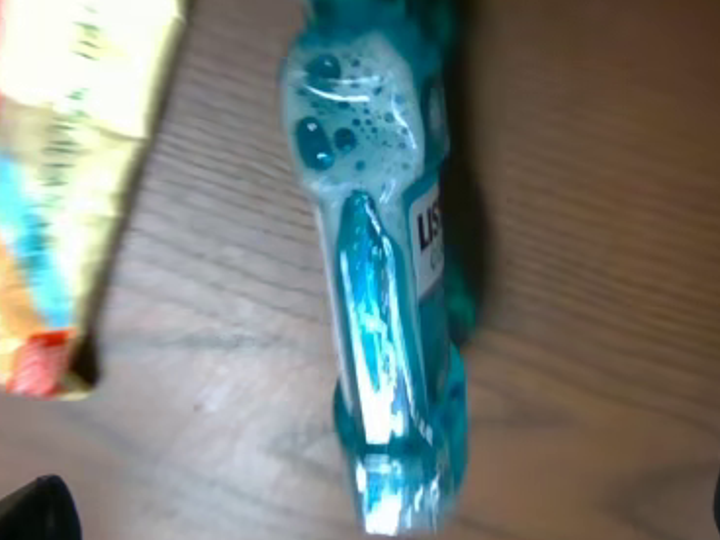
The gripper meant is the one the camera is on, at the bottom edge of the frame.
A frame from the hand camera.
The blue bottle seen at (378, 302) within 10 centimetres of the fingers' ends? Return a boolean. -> True
